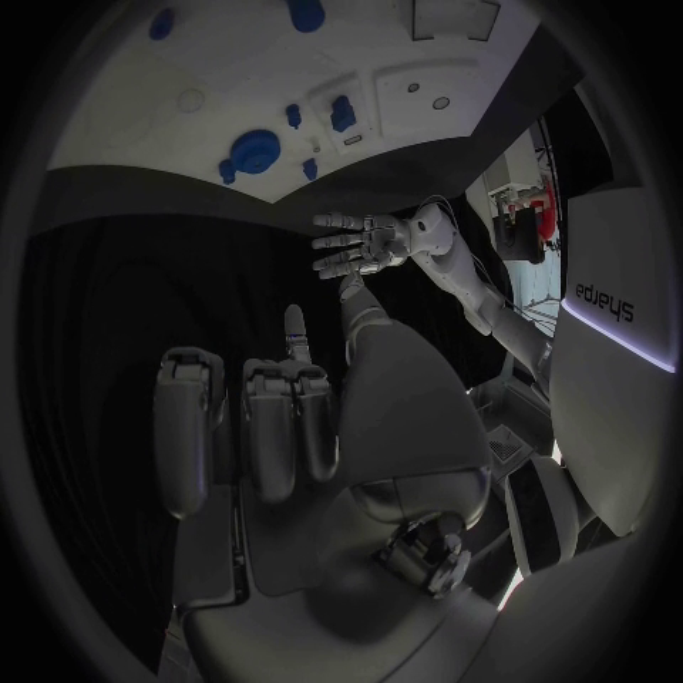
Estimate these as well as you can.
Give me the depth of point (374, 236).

14.3 inches

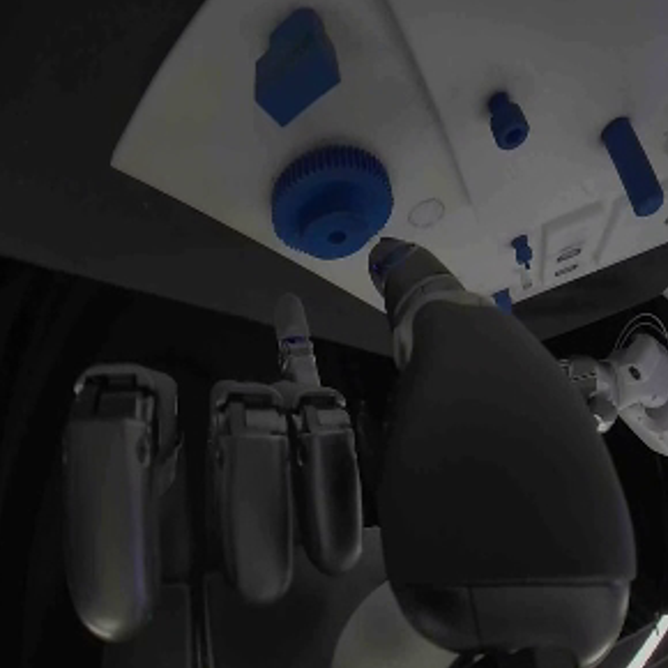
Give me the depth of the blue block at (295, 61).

2.7 inches

